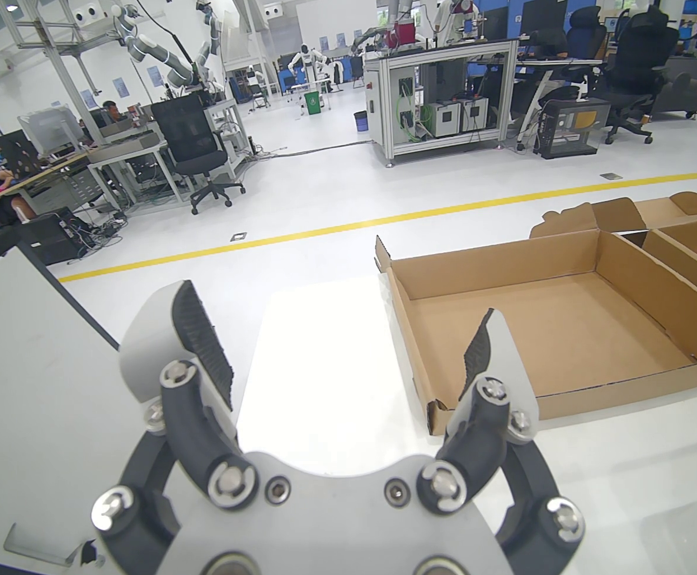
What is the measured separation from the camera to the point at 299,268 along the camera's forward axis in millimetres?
1855

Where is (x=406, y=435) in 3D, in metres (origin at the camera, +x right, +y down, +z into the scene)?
(0.060, 0.152, 0.284)

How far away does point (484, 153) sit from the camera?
293.3 cm

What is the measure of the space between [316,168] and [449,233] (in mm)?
2057

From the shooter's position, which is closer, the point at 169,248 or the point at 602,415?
the point at 602,415

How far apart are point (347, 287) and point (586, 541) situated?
39.7cm

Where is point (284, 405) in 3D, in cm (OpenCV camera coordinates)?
(-7.6, 14.1, 32.9)

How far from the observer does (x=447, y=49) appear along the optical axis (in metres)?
2.484

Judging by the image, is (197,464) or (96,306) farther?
(96,306)

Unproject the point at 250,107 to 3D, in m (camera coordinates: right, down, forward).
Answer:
(-2.228, -4.124, 6.296)

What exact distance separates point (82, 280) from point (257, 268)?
1584mm

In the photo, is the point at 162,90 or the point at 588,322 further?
the point at 162,90

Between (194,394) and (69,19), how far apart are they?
18.060 ft

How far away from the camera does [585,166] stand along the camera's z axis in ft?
7.912

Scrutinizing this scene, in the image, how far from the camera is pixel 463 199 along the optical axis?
226.7cm

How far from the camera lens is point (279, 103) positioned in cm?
637.9

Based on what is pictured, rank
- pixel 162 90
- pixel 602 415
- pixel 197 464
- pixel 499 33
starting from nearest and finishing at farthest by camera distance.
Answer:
pixel 197 464, pixel 602 415, pixel 499 33, pixel 162 90

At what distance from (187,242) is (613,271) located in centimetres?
272.9

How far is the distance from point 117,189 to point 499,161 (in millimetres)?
4453

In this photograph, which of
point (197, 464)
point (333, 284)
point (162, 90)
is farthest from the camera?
point (162, 90)

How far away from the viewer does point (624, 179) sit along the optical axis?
218.8 cm

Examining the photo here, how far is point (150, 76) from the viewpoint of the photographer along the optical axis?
10.983 ft

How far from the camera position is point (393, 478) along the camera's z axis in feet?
0.200
